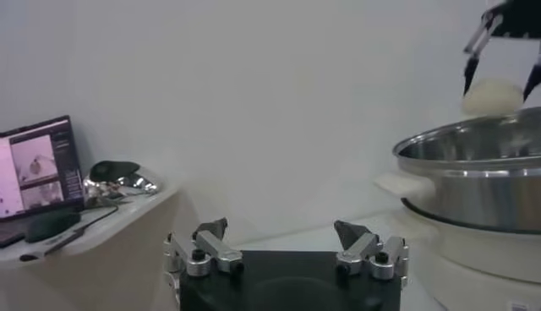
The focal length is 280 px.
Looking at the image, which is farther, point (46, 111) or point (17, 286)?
point (17, 286)

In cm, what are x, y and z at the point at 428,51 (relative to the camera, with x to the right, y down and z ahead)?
(36.5, -24.5, 63.9)

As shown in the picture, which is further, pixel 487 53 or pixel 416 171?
pixel 487 53

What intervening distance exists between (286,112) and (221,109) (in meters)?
0.162

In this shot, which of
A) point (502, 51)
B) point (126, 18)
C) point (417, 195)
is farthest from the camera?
point (126, 18)

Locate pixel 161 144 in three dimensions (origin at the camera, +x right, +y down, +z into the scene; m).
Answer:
(-0.288, -0.031, 0.727)

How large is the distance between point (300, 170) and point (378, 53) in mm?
334

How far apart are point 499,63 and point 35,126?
3.749ft

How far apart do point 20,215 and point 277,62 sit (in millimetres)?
780

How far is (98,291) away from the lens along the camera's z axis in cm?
82.1

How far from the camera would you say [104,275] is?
31.82 inches

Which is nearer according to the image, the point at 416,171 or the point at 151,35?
the point at 416,171

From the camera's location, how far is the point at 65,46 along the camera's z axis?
0.704 m

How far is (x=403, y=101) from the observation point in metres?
0.663

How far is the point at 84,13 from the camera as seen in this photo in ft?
2.261

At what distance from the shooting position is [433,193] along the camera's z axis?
31.0 centimetres

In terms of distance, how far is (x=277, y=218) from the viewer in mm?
739

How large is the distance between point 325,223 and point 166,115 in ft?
1.638

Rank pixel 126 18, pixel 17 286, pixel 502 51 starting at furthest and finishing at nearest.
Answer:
1. pixel 17 286
2. pixel 126 18
3. pixel 502 51

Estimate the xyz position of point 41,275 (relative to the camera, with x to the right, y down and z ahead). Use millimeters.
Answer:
(-686, 355, 822)

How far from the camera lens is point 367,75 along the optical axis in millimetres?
661

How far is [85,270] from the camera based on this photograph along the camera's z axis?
80.9 cm

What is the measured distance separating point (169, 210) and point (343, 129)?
1.672 feet
